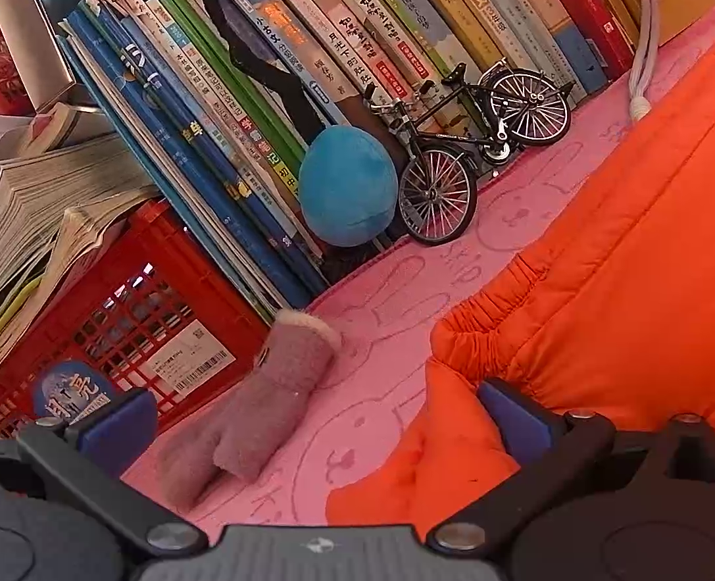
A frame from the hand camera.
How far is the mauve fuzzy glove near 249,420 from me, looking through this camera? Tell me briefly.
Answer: Roughly 24.4 cm.
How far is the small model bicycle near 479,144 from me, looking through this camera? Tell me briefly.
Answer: Roughly 32.3 cm.
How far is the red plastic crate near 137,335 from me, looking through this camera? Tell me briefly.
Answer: Roughly 34.1 cm.
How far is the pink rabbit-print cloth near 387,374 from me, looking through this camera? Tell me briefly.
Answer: Roughly 24.0 cm.
